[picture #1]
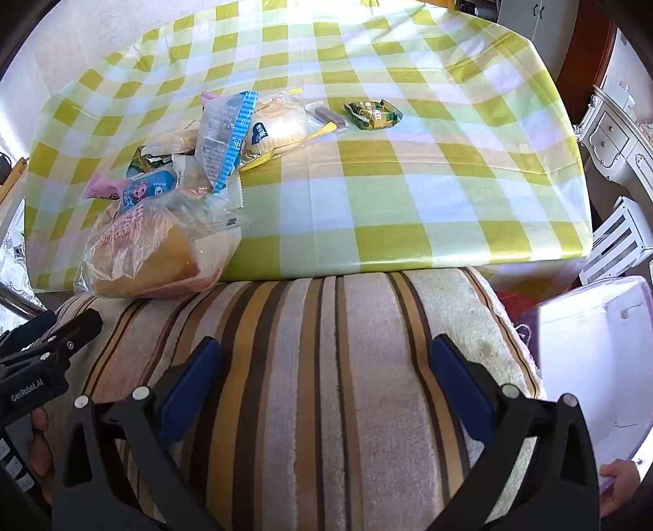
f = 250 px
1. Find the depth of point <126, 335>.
approximately 0.110 m
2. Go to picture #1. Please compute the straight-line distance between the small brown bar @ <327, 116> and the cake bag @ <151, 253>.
approximately 0.226 m
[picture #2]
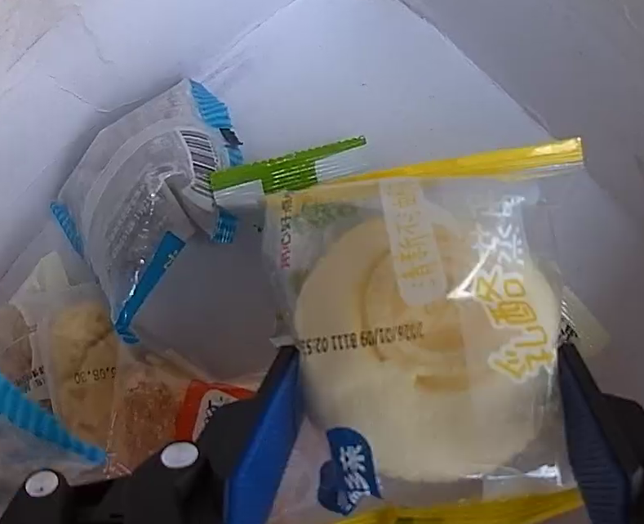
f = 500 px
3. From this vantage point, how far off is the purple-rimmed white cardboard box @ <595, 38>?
approximately 0.130 m
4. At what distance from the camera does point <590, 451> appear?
approximately 0.080 m
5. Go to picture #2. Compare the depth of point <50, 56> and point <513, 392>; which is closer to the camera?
point <513, 392>
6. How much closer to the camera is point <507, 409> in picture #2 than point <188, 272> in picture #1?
0.025 m
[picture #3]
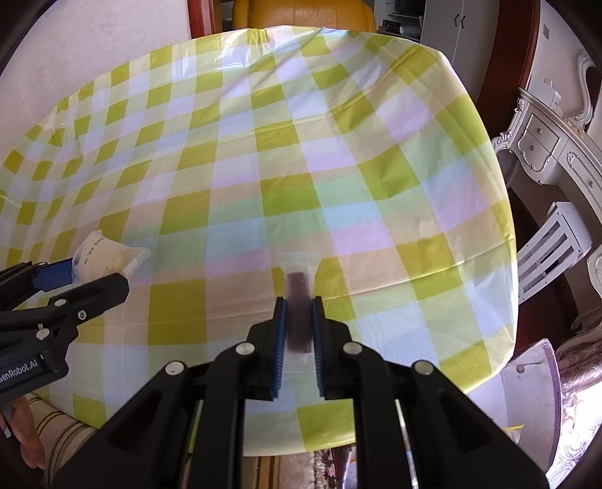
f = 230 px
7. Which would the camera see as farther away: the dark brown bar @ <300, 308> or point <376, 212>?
point <376, 212>
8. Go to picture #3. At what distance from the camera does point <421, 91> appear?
approximately 0.192 m
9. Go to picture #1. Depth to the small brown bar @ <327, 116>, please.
approximately 0.245 m
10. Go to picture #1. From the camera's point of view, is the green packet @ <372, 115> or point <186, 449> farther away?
the green packet @ <372, 115>
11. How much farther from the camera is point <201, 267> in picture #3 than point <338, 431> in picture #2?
0.088 m
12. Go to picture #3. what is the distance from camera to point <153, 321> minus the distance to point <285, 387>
approximately 0.022 m
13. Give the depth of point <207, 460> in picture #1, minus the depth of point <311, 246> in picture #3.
-0.136 m
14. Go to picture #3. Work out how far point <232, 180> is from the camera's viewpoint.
approximately 0.250 m
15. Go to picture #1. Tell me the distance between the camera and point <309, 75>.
approximately 0.331 m
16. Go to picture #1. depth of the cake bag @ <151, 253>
approximately 0.118 m
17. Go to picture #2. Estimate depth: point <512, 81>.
approximately 0.181 m
